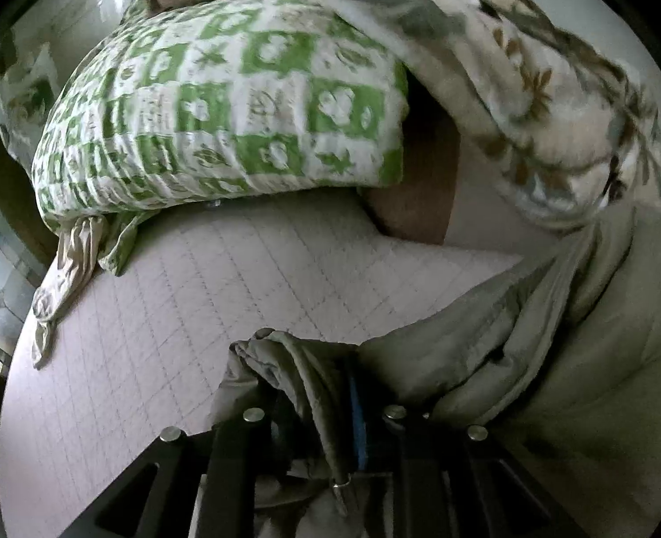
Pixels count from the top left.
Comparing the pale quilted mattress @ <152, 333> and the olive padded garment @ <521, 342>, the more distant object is the pale quilted mattress.
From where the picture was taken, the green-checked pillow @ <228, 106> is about 0.140 meters away.
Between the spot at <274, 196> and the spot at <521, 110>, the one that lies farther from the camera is the spot at <274, 196>.
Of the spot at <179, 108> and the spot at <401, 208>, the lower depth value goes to the spot at <179, 108>.
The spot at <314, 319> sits 0.214 meters from the camera.
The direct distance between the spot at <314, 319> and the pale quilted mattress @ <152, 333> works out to 0.145 meters.
